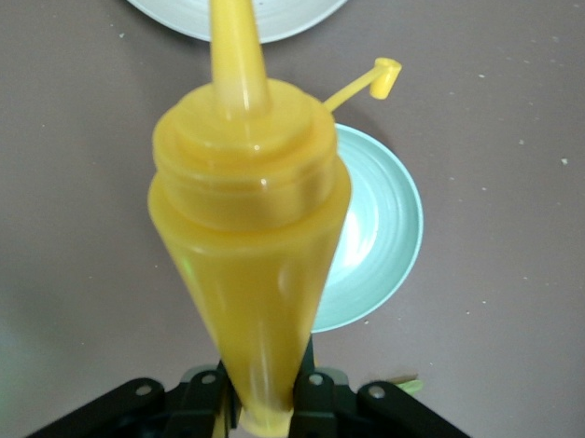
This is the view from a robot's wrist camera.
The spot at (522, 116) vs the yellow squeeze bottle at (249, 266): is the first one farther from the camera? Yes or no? yes
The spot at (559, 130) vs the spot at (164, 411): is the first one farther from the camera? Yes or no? yes
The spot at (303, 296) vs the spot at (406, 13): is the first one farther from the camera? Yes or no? no
